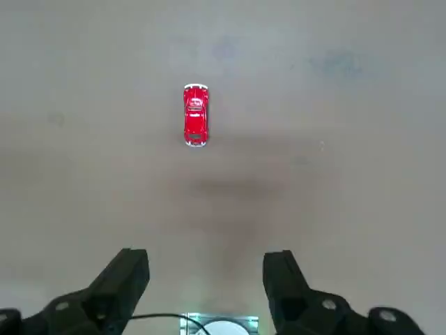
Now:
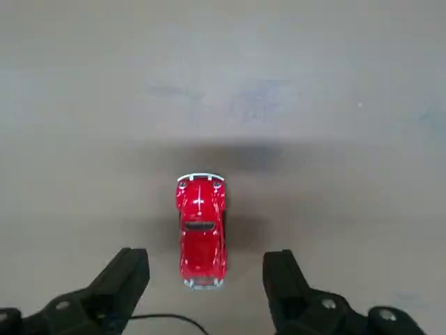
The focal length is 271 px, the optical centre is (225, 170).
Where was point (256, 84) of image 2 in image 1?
[226, 38]
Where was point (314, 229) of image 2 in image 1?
[254, 118]
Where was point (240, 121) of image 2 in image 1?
[218, 58]
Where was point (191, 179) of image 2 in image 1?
[191, 87]
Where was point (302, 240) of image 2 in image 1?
[248, 123]
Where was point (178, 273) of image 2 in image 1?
[184, 139]
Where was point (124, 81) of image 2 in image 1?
[159, 33]
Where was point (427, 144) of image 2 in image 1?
[312, 74]
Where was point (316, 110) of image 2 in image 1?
[256, 53]
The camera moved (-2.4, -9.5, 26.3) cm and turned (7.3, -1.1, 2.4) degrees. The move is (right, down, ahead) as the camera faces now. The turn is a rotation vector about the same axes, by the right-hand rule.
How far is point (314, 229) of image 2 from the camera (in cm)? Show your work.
Same point in image 1: (254, 118)
Lens distortion: small
Corrected for the turn = (254, 118) rotated by (-7.3, 1.1, -2.4) degrees = (257, 152)
Disparity in y = 152 − 229 = -77 px
Pixels from centre = 152 − 170 = -18 px
Depth = (focal length × move down − pixels from centre × move ahead) / disparity = (271 × (-9.5) − (-18) × 26.3) / (-77) = (-2574.5 − (-473.4)) / (-77) = -2101.1 / (-77) = 27.3 cm
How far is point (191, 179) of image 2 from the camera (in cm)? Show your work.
Same point in image 1: (191, 87)
Lens distortion: small
Corrected for the turn = (191, 87) rotated by (-7.3, 1.1, -2.4) degrees = (195, 125)
Disparity in y = 125 − 179 = -54 px
Pixels from centre = 125 − 170 = -45 px
Depth = (focal length × move down − pixels from centre × move ahead) / disparity = (271 × (-9.5) − (-45) × 26.3) / (-54) = (-2574.5 − (-1183.5)) / (-54) = -1391 / (-54) = 25.8 cm
